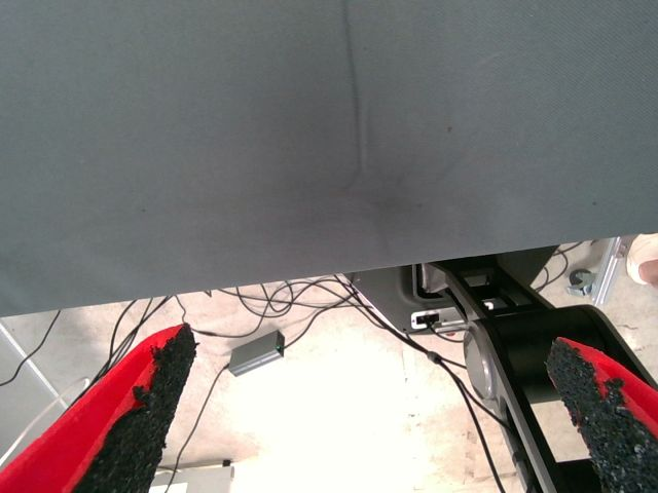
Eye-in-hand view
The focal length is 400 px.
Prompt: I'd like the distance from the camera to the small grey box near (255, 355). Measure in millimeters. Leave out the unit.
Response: 1382

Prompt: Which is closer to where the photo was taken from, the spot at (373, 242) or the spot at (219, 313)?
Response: spot at (373, 242)

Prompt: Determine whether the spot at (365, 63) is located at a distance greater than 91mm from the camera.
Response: Yes.

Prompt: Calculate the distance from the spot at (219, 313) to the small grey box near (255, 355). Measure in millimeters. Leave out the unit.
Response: 191

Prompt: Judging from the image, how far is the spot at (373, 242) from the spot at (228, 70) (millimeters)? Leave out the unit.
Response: 122

